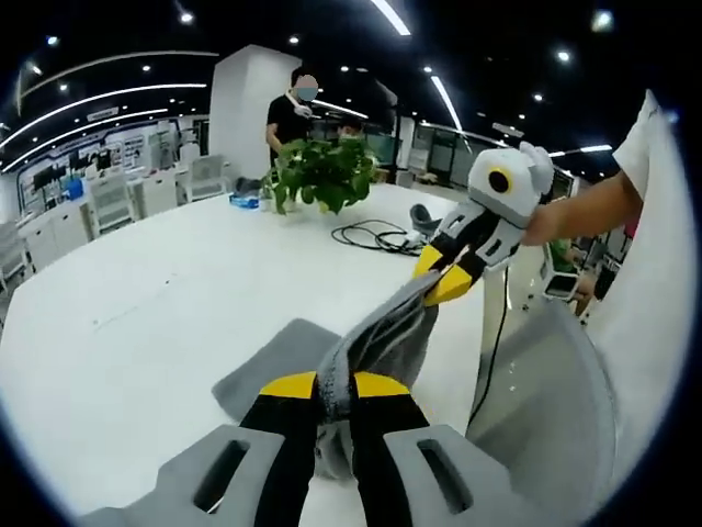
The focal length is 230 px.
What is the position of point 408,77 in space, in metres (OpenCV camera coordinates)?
(1.214, -3.646, 3.239)

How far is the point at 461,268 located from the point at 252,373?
0.882ft

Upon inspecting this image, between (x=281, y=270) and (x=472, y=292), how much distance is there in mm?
460

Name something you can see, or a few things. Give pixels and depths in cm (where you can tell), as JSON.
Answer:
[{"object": "white table", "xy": [154, 296], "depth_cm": 35.2}, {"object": "potted plant", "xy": [320, 174], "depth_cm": 66.6}, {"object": "person", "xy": [294, 110], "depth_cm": 136.5}, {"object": "grey towel", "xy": [378, 340], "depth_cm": 14.9}, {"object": "black cable", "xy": [378, 236]}]

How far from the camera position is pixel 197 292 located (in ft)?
1.293

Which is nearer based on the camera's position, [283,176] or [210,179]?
[283,176]

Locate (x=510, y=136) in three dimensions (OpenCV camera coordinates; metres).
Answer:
(4.381, -3.462, 4.263)

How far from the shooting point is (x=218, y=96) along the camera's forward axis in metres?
2.639

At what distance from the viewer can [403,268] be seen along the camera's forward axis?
0.577 m

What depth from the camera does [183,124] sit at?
3.856 m

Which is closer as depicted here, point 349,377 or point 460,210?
point 349,377

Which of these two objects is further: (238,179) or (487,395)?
(238,179)

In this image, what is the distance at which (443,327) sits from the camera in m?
0.398

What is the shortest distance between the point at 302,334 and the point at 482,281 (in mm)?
507

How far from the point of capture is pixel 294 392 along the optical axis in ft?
0.281

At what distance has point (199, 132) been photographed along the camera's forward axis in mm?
4178

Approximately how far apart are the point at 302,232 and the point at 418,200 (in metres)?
0.976

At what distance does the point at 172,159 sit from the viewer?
2316 millimetres
